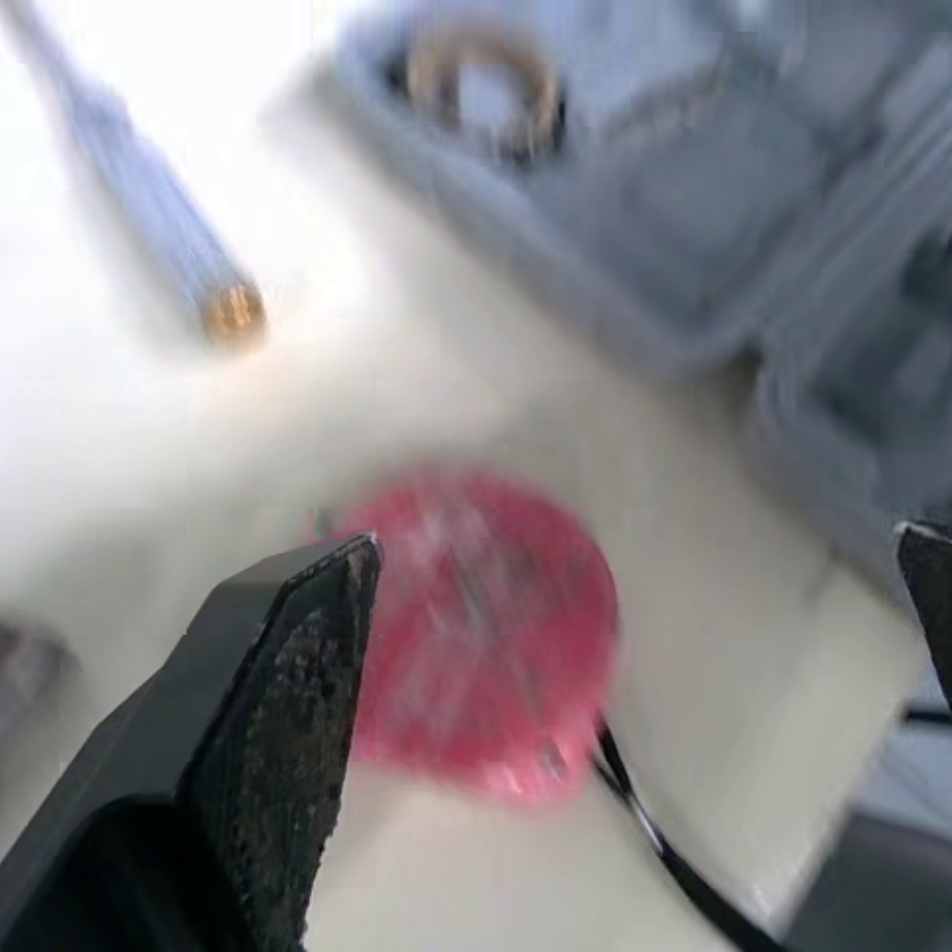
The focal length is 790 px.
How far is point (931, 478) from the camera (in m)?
0.181
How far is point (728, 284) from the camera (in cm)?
18.5
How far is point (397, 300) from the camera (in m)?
0.170
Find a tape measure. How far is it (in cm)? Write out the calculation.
Location: (469, 633)
Endpoints: (481, 469), (481, 796)
Apparent size = 796 - 469 = 327 px
Real size ≈ 6.1 cm
Distance = focal length × real size / apparent size = 790 × 6.1 / 327 = 14.7 cm
